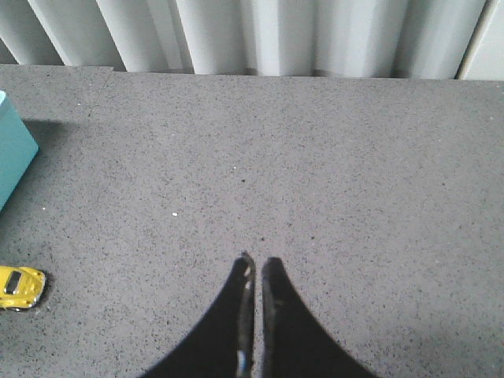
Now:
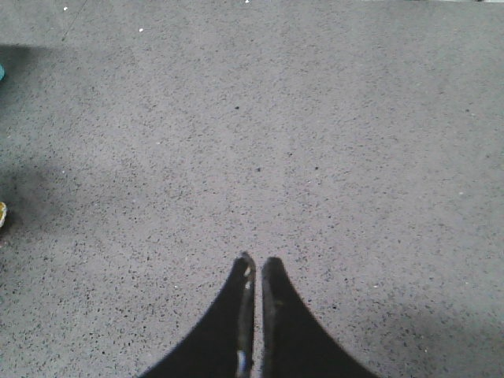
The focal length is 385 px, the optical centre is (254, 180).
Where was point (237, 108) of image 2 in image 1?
[243, 181]
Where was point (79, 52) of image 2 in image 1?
[104, 127]
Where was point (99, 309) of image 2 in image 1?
[127, 371]
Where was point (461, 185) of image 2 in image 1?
[439, 255]
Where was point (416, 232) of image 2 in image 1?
[399, 300]
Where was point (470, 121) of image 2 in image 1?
[446, 195]
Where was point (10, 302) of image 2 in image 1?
[50, 364]
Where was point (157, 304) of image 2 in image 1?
hidden
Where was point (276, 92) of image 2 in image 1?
[277, 166]
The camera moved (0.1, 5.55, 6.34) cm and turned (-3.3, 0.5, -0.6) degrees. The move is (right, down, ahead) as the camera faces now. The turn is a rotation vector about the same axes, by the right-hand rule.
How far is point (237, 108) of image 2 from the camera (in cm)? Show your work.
Match in image 1: (243, 181)
Lens distortion: small
With the camera's turn undone = (243, 181) rotated by (3.3, -0.5, 0.6) degrees = (240, 159)
Parallax in y = 159 - 108 = 51 px
Pixels from centre = 159 - 180 = -21 px
Depth = (focal length * move down - pixels from centre * move ahead) / parallax = (385 * 5.55 - (-21) * 6.34) / 51 = (2136.75 - (-133.14)) / 51 = 2269.89 / 51 = 44.5 cm
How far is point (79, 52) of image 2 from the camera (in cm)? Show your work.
Match in image 1: (104, 127)
Lens distortion: small
With the camera's turn undone = (104, 127) rotated by (3.3, -0.5, 0.6) degrees = (99, 102)
Parallax in y = 102 - 52 = 50 px
Pixels from centre = 102 - 180 = -78 px
Depth = (focal length * move down - pixels from centre * move ahead) / parallax = (385 * 5.55 - (-78) * 6.34) / 50 = (2136.75 - (-494.52)) / 50 = 2631.27 / 50 = 52.6 cm
